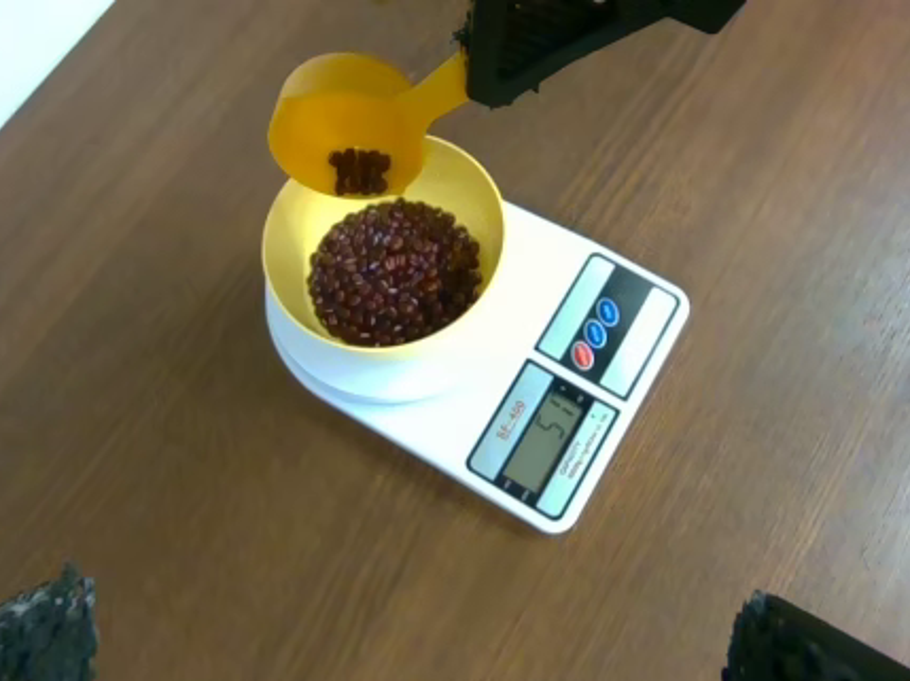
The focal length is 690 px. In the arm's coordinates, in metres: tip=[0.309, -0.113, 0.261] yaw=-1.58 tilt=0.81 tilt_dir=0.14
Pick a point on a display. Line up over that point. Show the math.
Display: at (552, 427)
Where the gripper would land: (502, 630)
Error right in the picture ~ 0.030 m
Error up in the picture ~ 0.100 m
Picture right, in the arm's axes = (cos(yaw), sin(yaw)) = (cos(-1.58), sin(-1.58)) = (-0.009, -1.000)
Picture up, in the arm's axes = (-sin(yaw), cos(yaw)) = (1.000, -0.009)
Move = error right * picture right + error up * picture up = 0.030 * (-0.009, -1.000) + 0.100 * (1.000, -0.009) = (0.100, -0.031) m
New position = tip + move = (0.309, -0.113) + (0.100, -0.031) = (0.409, -0.144) m
Length of the move = sqrt(0.100**2 + (-0.031)**2) = 0.105 m
Lined up before moving (within 0.02 m)? 0.105 >= 0.02, so no
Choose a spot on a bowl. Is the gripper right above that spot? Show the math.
Bowl: at (452, 183)
Where the gripper would land: (502, 630)
Error right in the picture ~ -0.016 m
Error up in the picture ~ 0.217 m
Picture right, in the arm's axes = (cos(yaw), sin(yaw)) = (cos(-1.58), sin(-1.58)) = (-0.009, -1.000)
Picture up, in the arm's axes = (-sin(yaw), cos(yaw)) = (1.000, -0.009)
Move = error right * picture right + error up * picture up = -0.016 * (-0.009, -1.000) + 0.217 * (1.000, -0.009) = (0.217, 0.014) m
New position = tip + move = (0.309, -0.113) + (0.217, 0.014) = (0.526, -0.099) m
Length of the move = sqrt(0.217**2 + 0.014**2) = 0.217 m
Lined up (within 0.02 m)? 0.217 >= 0.02, so no
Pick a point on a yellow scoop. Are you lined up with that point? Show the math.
Yellow scoop: at (348, 105)
Where the gripper would land: (502, 630)
Error right in the picture ~ -0.047 m
Error up in the picture ~ 0.192 m
Picture right, in the arm's axes = (cos(yaw), sin(yaw)) = (cos(-1.58), sin(-1.58)) = (-0.009, -1.000)
Picture up, in the arm's axes = (-sin(yaw), cos(yaw)) = (1.000, -0.009)
Move = error right * picture right + error up * picture up = -0.047 * (-0.009, -1.000) + 0.192 * (1.000, -0.009) = (0.192, 0.045) m
New position = tip + move = (0.309, -0.113) + (0.192, 0.045) = (0.501, -0.068) m
Length of the move = sqrt(0.192**2 + 0.045**2) = 0.197 m
Lined up (within 0.02 m)? 0.197 >= 0.02, so no
